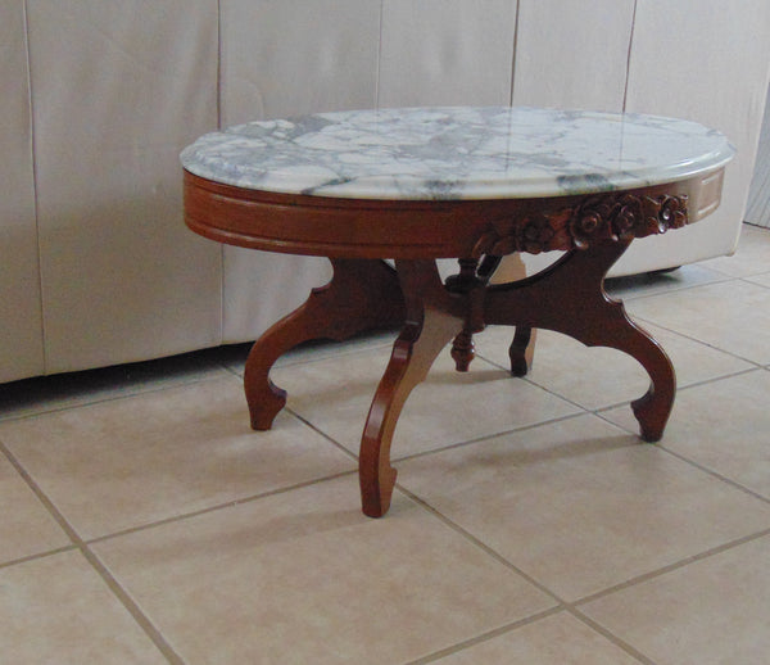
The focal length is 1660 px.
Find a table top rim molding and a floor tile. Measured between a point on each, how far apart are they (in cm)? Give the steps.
Table top rim molding: at (458, 153), depth: about 227.2 cm
Floor tile: at (425, 405), depth: about 269.0 cm
Offset across the image: about 36.5 cm
Depth offset = 269.0 - 227.2 = 41.8 cm
Total distance = sqrt(offset across the image^2 + depth offset^2) = sqrt(36.5^2 + 41.8^2) = 55.5 cm
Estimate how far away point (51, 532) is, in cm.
224.7
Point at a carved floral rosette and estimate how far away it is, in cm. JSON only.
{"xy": [584, 224], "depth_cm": 219.3}
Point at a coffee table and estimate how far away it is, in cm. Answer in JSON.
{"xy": [462, 220], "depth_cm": 213.6}
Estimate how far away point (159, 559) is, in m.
2.183
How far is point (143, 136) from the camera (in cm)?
260.8
